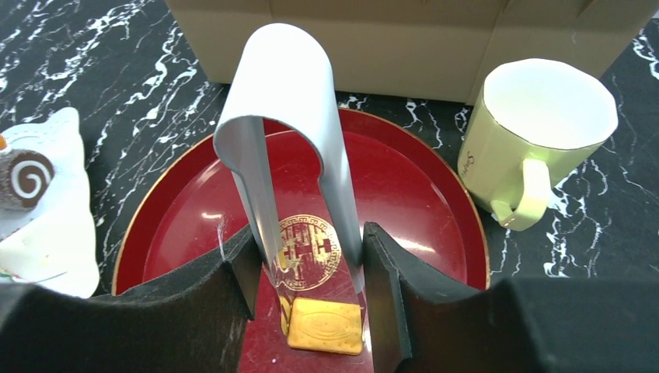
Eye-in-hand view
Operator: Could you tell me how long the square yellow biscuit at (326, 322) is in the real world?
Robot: 0.054 m
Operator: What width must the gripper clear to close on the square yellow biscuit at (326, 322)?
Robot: 0.036 m
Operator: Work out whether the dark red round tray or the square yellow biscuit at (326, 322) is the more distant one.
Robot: The dark red round tray
